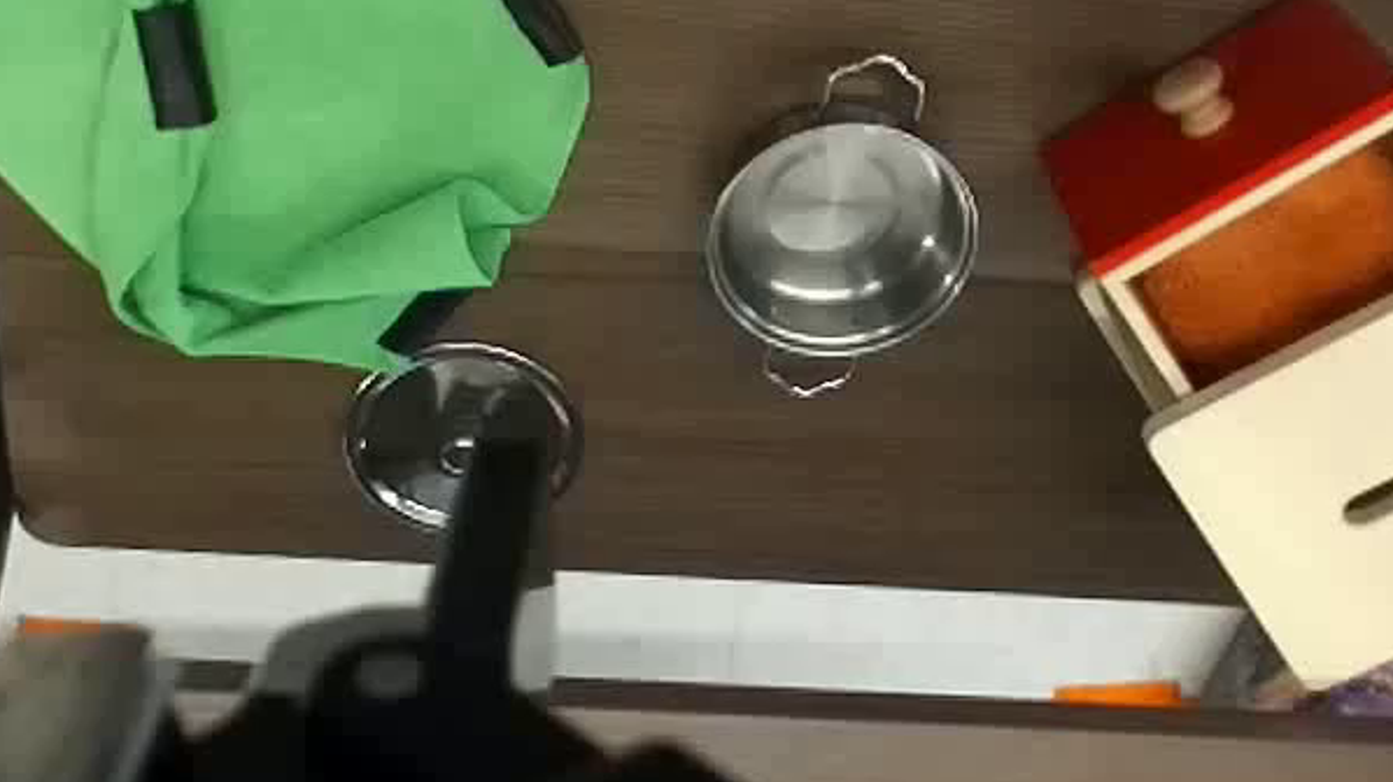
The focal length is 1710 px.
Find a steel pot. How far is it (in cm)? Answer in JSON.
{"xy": [842, 240], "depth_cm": 64.0}
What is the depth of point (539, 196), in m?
0.62
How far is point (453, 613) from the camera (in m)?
0.12
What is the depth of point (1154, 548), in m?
0.74
